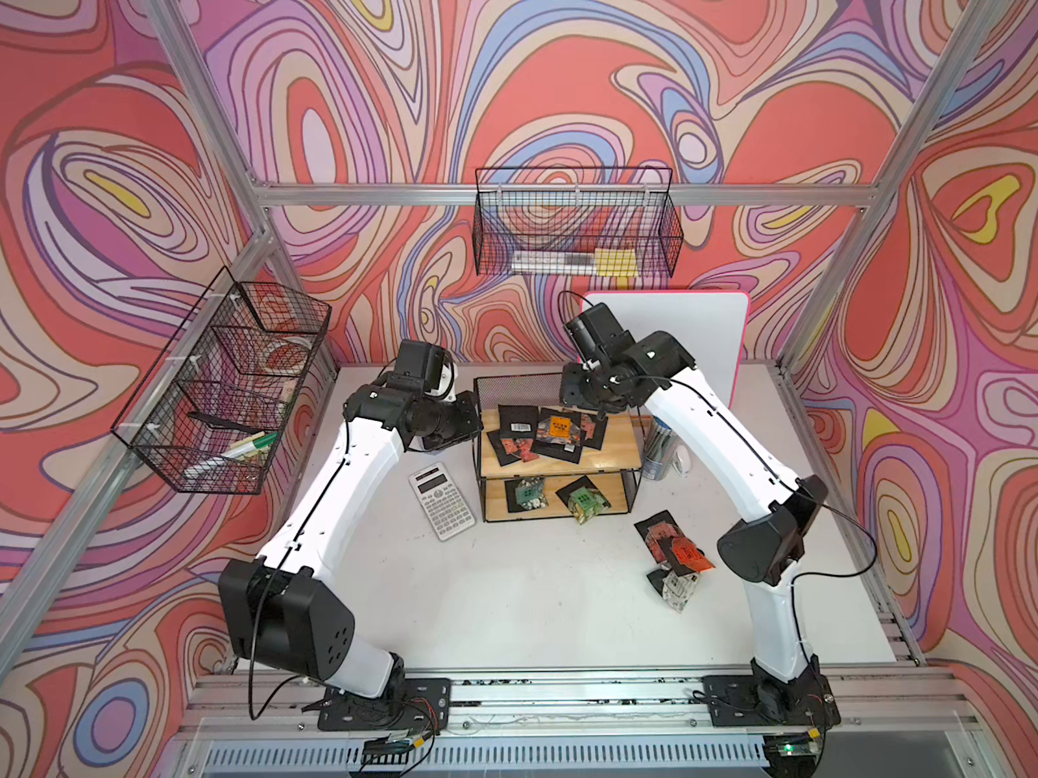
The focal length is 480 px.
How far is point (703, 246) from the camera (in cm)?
102.6
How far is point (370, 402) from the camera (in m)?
0.553
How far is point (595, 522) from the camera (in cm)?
94.0
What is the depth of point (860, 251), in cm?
98.6
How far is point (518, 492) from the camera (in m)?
0.972
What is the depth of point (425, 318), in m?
1.158
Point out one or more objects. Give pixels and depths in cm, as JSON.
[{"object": "white scientific calculator", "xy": [439, 498], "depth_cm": 97.1}, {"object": "white strip box in basket", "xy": [525, 264], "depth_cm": 83.6}]
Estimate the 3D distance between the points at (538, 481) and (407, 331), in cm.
51.3
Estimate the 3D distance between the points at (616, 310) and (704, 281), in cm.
27.0
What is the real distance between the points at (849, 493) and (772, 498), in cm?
68.0
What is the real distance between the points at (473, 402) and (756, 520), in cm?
41.4
